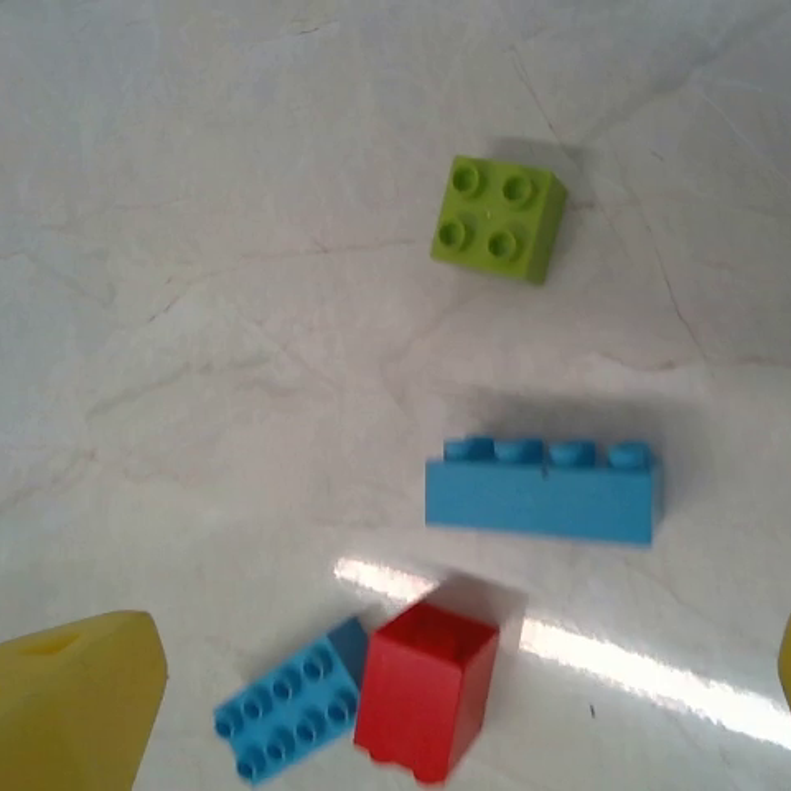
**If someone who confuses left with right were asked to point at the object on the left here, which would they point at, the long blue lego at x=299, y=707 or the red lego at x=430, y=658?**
The red lego.

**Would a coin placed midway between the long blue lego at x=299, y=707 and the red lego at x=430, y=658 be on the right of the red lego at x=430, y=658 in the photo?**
No.

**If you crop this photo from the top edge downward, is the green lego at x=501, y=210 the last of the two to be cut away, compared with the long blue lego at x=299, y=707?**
No.

